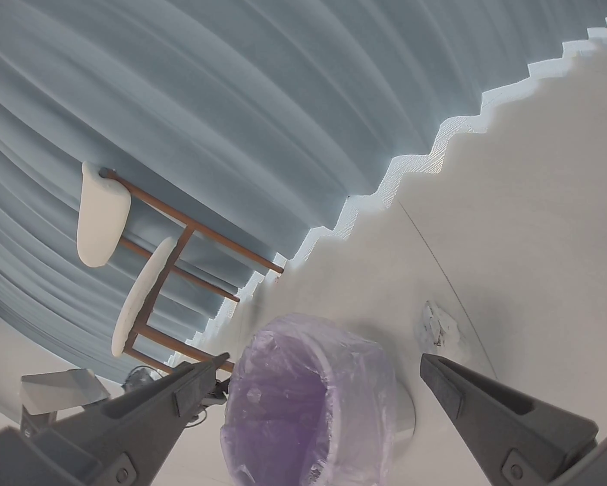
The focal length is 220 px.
Is the spot at pixel column 294, row 192 more than 56 inches from where the picture was taken? (Y/N)
N
Need to know if the spot at pixel column 253, row 73 is further from the camera than the spot at pixel column 240, row 163. (Y/N)
N
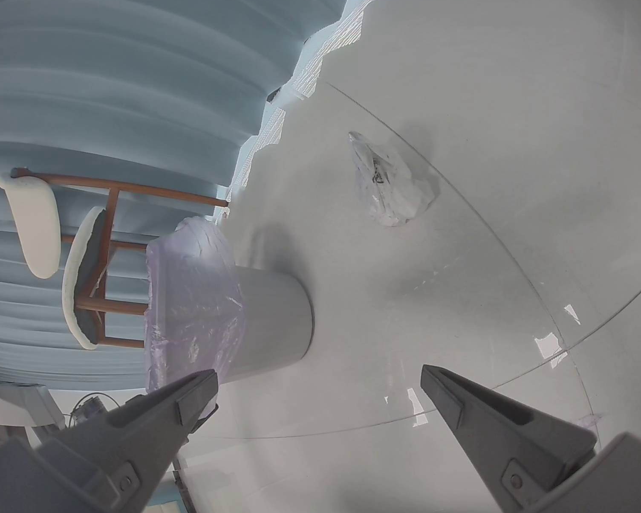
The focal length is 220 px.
Is the spot at pixel column 133, row 206 more than 10 inches from where the picture was taken? (Y/N)
Y
Need to know if the spot at pixel column 393, row 307 is further from the camera than the spot at pixel column 190, row 133. (Y/N)
N
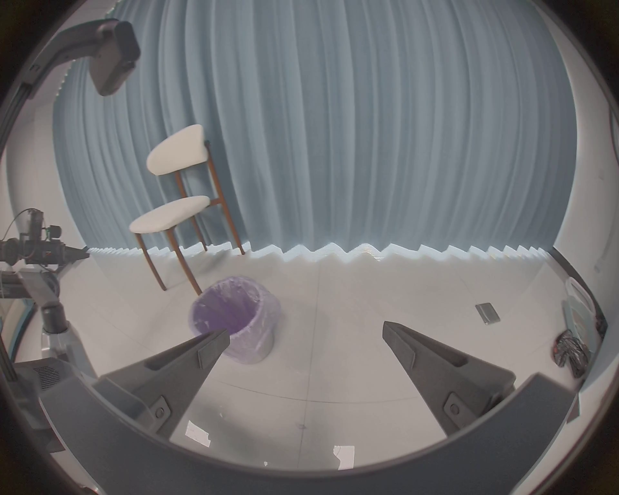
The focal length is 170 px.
Is the spot at pixel column 401, row 331 more than 2 inches from where the picture was taken? (Y/N)
Y
Need to know if the spot at pixel column 280, row 160 is further from the camera than the spot at pixel column 282, row 225. (Y/N)
N
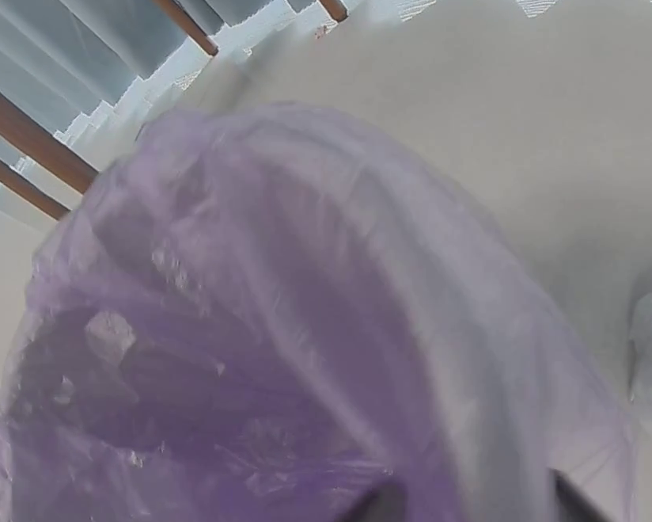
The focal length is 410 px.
Is the spot at pixel column 452, row 96 more than 20 inches from where the picture was taken? (Y/N)
N
Need to know if the spot at pixel column 634, row 356 is further from the camera than the spot at pixel column 426, row 10. (Y/N)
N
